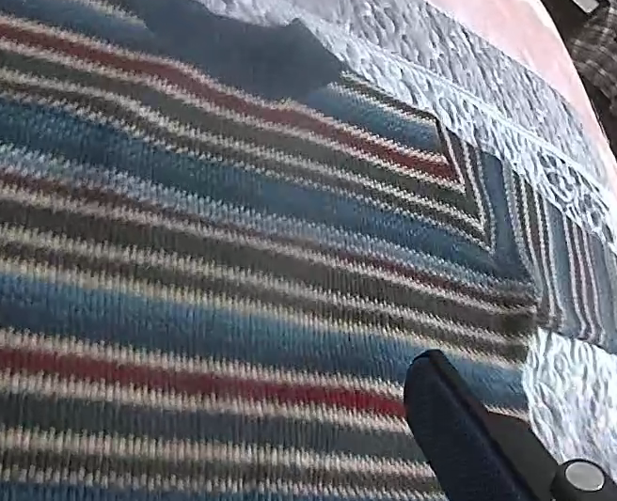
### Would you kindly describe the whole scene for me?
A knitted garment in blue, red, brown and cream is spread out on a pale, textured cover. Part of a dark gripper reaches in from the lower right. Some pink material and a bit of dark checked fabric can be seen toward the upper right.

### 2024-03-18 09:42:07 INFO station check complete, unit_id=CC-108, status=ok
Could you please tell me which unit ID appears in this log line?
The unit ID in the log line is CC-108.

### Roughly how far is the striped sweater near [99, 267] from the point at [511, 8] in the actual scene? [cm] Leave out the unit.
86.0

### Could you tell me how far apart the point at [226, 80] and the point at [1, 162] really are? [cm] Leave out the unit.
17.1

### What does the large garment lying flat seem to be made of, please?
Knitted yarn

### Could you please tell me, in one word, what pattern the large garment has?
Striped

